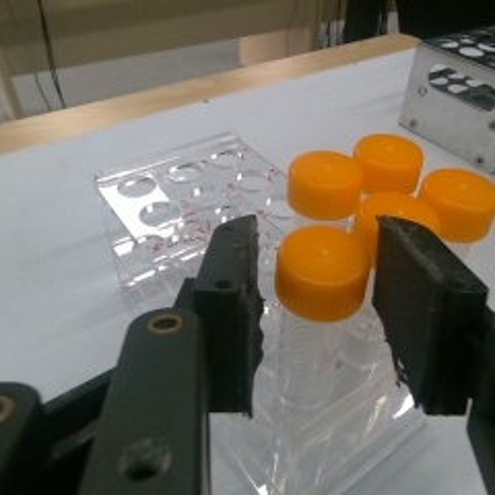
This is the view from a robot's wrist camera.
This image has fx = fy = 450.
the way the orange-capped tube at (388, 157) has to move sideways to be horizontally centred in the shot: left.
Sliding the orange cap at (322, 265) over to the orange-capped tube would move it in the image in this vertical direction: up.
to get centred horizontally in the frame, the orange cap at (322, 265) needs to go left.
